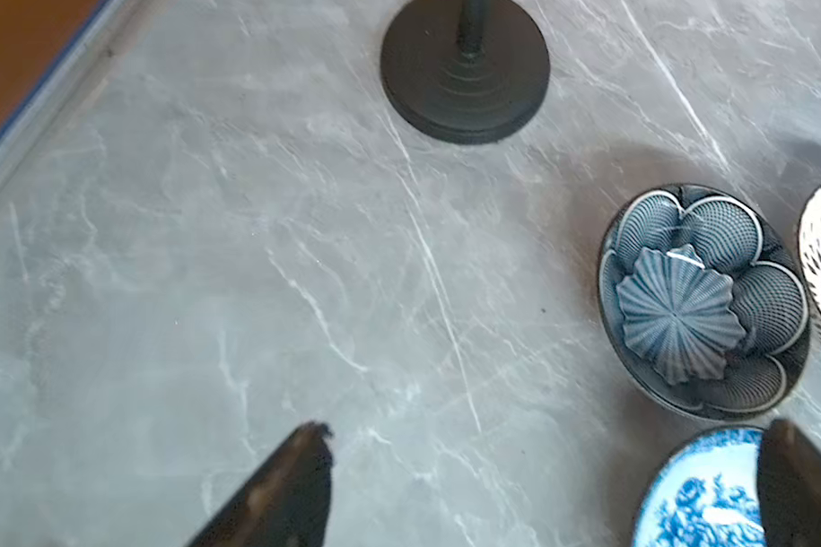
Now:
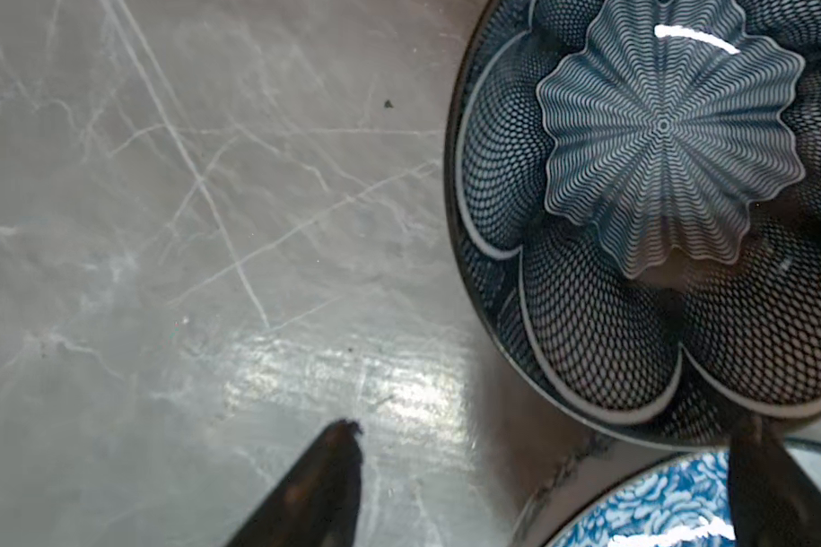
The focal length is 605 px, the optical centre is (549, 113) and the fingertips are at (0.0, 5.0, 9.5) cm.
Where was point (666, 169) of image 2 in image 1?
[679, 338]
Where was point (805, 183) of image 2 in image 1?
[745, 336]
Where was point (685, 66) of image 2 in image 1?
[680, 287]
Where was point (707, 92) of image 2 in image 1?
[692, 300]
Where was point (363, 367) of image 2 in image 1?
[529, 465]
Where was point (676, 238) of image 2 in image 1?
[690, 369]
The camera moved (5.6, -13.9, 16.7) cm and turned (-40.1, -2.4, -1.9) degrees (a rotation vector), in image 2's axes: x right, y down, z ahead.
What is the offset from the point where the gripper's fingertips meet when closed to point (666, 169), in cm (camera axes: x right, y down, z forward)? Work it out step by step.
In image 1: (679, 338)
Lens distortion: small, but non-square pixels can throw off triangulation
Estimated depth ≈ 16.2 cm
Right of the camera = (x - centre x) × depth / focal length = (666 - 549) × 16.2 / 605 = 3.1 cm
Down from the camera = (y - centre y) × depth / focal length = (169 - 113) × 16.2 / 605 = 1.5 cm
Offset = (right, down, depth) - fingertips = (3.1, 1.5, 16.2) - (0.0, 5.0, 9.5) = (3.1, -3.5, 6.7) cm
Would closing now pinch that exact spot? no
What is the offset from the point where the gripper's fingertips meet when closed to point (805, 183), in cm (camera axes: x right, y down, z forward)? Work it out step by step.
In image 1: (745, 336)
Lens distortion: small, but non-square pixels can throw off triangulation
Estimated depth ≈ 15.5 cm
Right of the camera = (x - centre x) × depth / focal length = (805 - 549) × 15.5 / 605 = 6.6 cm
Down from the camera = (y - centre y) × depth / focal length = (183 - 113) × 15.5 / 605 = 1.8 cm
Offset = (right, down, depth) - fingertips = (6.6, 1.8, 15.5) - (0.0, 5.0, 9.5) = (6.6, -3.2, 6.0) cm
Would closing now pinch that exact spot? no
